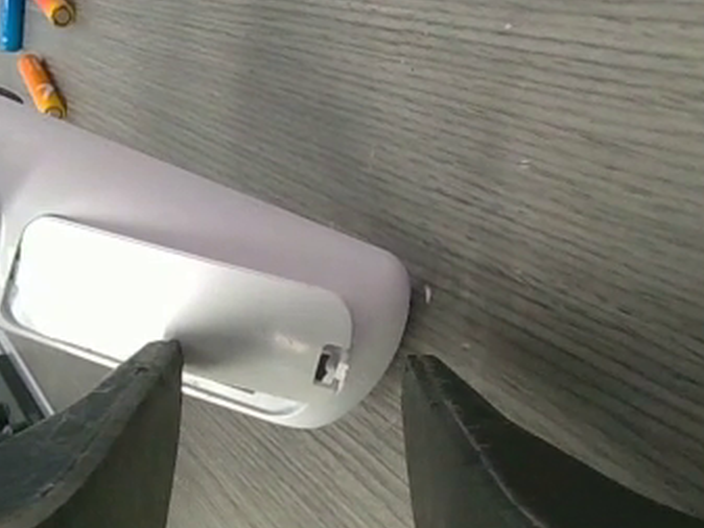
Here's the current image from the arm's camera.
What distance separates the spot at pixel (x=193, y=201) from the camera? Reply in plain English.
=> Roughly 146 mm.
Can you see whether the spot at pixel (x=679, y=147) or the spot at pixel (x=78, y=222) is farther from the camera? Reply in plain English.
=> That would be the spot at pixel (x=78, y=222).
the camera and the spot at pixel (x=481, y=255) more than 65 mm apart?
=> yes
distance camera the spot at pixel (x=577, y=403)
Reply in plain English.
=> Roughly 136 mm.
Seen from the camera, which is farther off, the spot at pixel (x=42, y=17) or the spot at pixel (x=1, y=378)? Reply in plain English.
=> The spot at pixel (x=1, y=378) is deeper.
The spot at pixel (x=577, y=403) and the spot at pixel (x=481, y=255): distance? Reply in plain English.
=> That's roughly 31 mm.
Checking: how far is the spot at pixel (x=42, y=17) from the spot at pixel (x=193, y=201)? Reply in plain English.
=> I'd say 255 mm.
